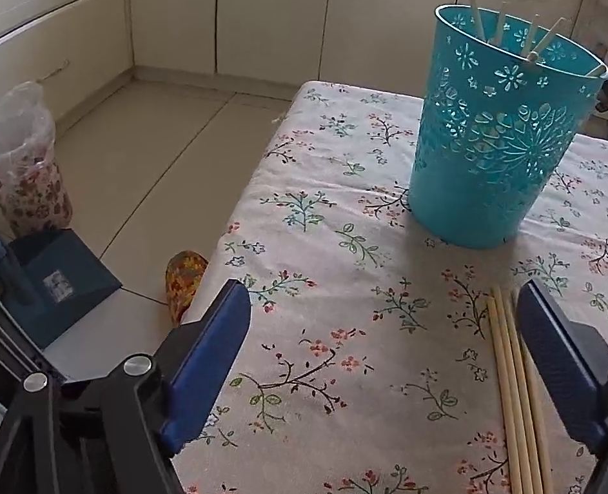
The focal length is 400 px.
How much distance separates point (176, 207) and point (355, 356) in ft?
2.661

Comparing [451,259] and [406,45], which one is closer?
[451,259]

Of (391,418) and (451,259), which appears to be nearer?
(391,418)

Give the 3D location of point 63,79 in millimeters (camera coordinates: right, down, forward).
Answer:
(-783, -467, 999)

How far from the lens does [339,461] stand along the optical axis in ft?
0.598

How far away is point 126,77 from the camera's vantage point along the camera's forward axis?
132.2cm

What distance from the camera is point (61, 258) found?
783mm

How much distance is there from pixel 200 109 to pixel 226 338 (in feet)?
4.219

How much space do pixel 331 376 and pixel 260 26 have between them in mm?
1182

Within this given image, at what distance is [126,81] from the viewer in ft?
4.385

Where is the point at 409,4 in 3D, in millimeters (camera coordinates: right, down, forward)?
(280, -682, 940)

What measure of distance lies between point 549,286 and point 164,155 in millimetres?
1048

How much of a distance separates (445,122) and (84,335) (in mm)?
750

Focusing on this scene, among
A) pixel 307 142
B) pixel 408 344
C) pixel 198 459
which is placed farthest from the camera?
pixel 307 142

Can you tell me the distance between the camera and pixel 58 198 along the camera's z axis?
0.807 m

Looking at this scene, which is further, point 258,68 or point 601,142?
point 258,68

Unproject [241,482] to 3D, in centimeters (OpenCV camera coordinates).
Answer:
(-3.6, 11.7, 17.1)

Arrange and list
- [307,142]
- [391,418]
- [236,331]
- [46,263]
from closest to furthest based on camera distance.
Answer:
[236,331] → [391,418] → [307,142] → [46,263]

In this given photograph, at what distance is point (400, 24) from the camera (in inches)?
39.17

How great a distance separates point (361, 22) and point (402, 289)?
1024 millimetres

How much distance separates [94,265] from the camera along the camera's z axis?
78.2 centimetres

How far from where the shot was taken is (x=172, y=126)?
1182 millimetres

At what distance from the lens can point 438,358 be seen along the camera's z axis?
227 millimetres
